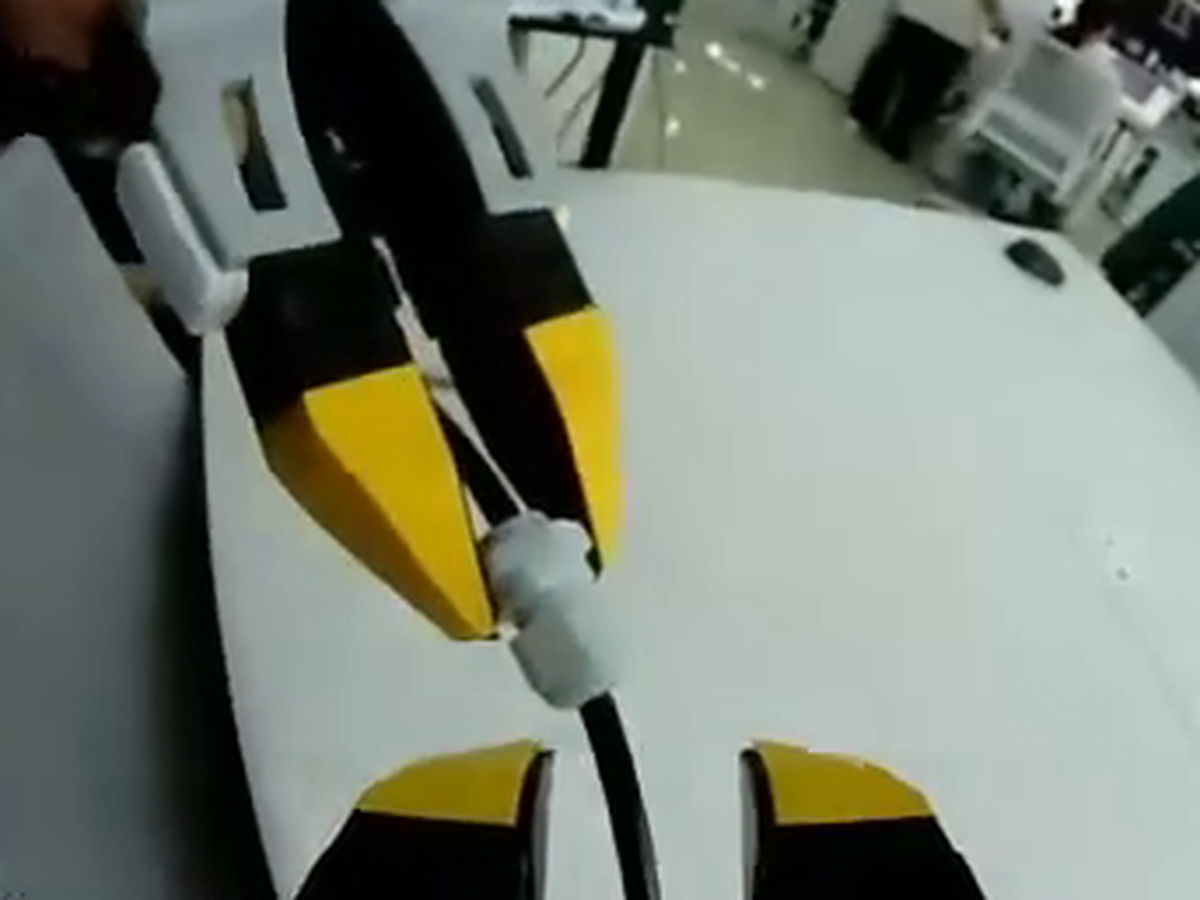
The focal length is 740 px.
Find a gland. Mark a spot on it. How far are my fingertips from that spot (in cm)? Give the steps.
Where the fingertips would meet: pixel (640, 730), depth ≈ 12.5 cm
Gland: pixel (544, 590), depth ≈ 11.4 cm
Ahead = object depth − fingertip depth = 11.4 − 12.5 = -1.1 cm
Right of the fingertips ≈ -1.6 cm
Down from the fingertips ≈ -3.0 cm
Distance = √(ahead² + right² + down²) = √((-1.1)² + (-1.6)² + (-3.0)²) = 3.6 cm
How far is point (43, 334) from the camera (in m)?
0.24
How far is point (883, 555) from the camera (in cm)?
42.4
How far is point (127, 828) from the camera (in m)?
0.19
